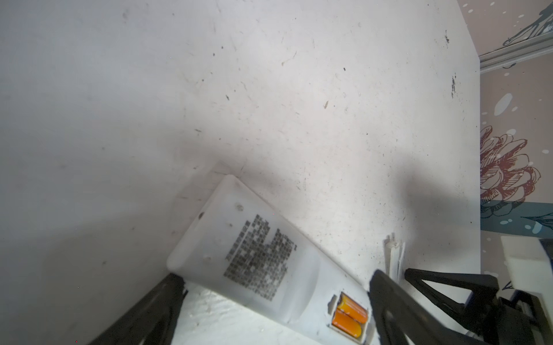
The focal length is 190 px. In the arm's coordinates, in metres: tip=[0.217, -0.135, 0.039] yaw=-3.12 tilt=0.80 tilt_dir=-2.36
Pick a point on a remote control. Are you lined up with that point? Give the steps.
Remote control: at (254, 248)
Going straight down, the gripper lands at: (262, 272)
Error right in the image ≈ -0.005 m
Error up in the image ≈ 0.013 m
Image right, in the arm's axes = (cos(yaw), sin(yaw)) = (cos(-3.12), sin(-3.12)) = (-1.000, -0.022)
Image up, in the arm's axes = (-sin(yaw), cos(yaw)) = (0.022, -1.000)
Move = error right × image right + error up × image up = -0.005 × (-1.000, -0.022) + 0.013 × (0.022, -1.000) = (0.005, -0.013) m
New position = tip + move = (0.217, -0.135) + (0.005, -0.013) = (0.222, -0.148) m
Distance to move = √(0.005² + (-0.013)²) = 0.014 m
Lined up (within 0.02 m)? 0.014 < 0.02, so yes
